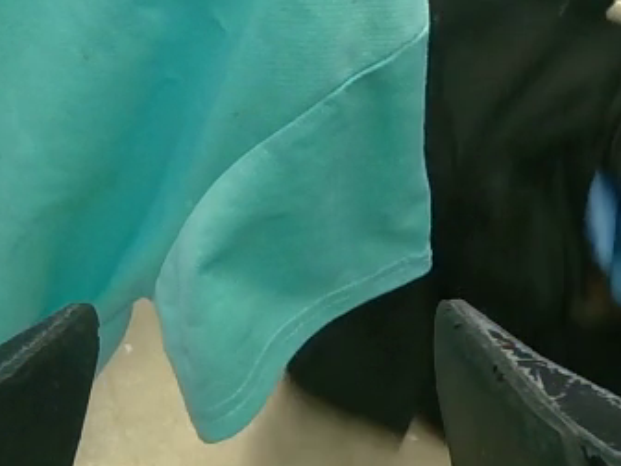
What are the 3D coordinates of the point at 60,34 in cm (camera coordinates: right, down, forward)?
(-8.5, -6.7, 23.9)

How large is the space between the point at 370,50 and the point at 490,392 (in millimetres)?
139

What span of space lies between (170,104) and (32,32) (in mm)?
52

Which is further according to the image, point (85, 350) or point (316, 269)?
point (316, 269)

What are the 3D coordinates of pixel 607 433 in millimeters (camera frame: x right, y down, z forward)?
(33, 22, 82)

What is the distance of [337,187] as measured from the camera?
25.7 cm

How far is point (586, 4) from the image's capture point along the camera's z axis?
426 millimetres

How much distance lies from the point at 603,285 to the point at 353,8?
0.883 feet

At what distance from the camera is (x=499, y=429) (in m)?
0.10

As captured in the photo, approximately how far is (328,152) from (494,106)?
0.646 feet

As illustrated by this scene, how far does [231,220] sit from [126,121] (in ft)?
0.18

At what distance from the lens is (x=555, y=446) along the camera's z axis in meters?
0.08

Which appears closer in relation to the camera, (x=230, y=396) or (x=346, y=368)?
(x=230, y=396)

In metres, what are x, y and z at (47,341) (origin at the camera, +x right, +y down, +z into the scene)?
(-0.044, 0.018, 0.120)

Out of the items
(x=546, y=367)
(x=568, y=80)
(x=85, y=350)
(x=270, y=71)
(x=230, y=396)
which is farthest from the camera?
(x=568, y=80)

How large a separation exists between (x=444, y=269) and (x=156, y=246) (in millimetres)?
216

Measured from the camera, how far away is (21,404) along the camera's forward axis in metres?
0.11

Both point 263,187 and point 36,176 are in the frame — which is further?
point 36,176

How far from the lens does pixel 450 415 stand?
13.7 cm

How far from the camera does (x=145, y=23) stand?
9.10 inches

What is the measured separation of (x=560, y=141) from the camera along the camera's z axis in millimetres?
399

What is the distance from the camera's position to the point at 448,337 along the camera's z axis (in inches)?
5.41

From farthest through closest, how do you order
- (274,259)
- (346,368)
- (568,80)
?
(346,368) → (568,80) → (274,259)
